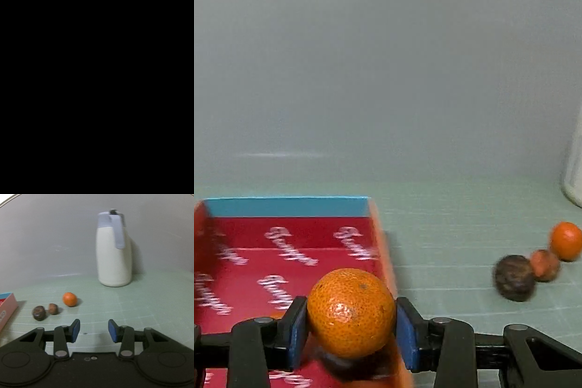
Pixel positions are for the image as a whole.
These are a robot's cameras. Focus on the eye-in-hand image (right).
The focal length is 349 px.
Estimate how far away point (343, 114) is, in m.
0.501
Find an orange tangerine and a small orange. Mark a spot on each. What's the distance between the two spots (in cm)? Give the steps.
Orange tangerine: pixel (352, 312), depth ≈ 12.5 cm
Small orange: pixel (568, 240), depth ≈ 31.0 cm
Difference across the image ≈ 22.3 cm
Depth difference = 31.0 - 12.5 = 18.5 cm
Distance = √(difference across the image² + depth difference²) = √(22.3² + 18.5²) = 29.0 cm
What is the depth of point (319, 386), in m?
0.208
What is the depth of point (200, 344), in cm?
8.8
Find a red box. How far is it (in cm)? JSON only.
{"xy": [241, 272], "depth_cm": 30.8}
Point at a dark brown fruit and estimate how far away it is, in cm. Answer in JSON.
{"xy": [515, 284], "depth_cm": 27.2}
